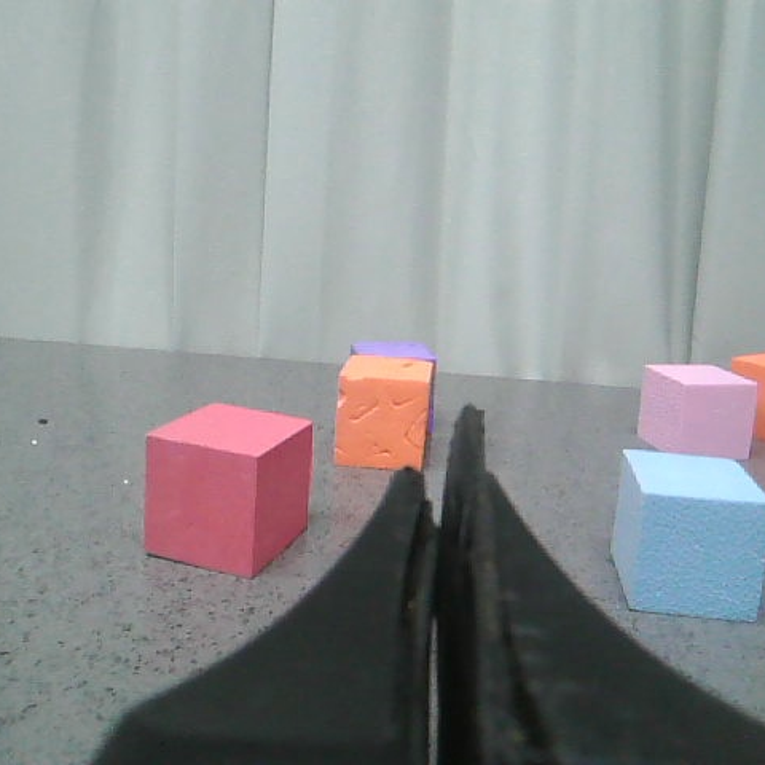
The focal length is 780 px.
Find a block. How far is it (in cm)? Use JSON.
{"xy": [230, 469], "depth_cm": 36.5}
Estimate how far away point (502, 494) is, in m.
0.11
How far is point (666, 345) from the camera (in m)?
0.80
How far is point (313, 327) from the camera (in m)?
0.81
